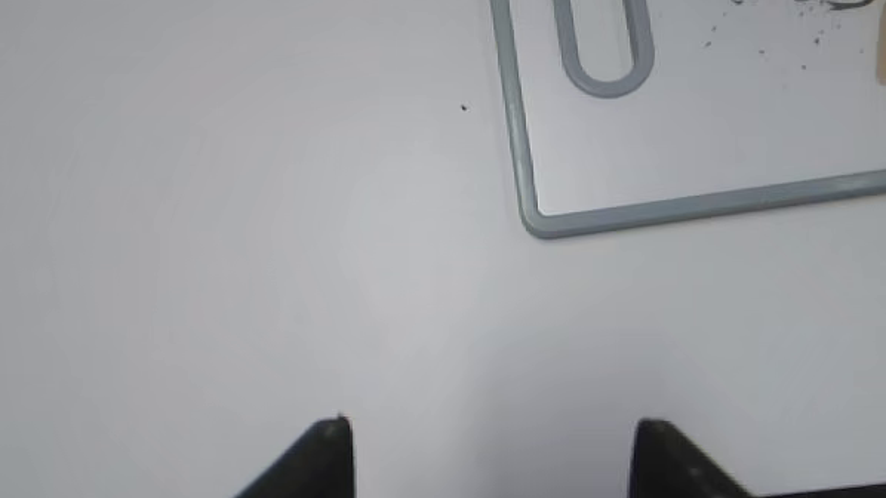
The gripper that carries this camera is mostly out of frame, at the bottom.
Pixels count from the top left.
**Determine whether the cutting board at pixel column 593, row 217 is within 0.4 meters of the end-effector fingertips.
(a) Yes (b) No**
(a)

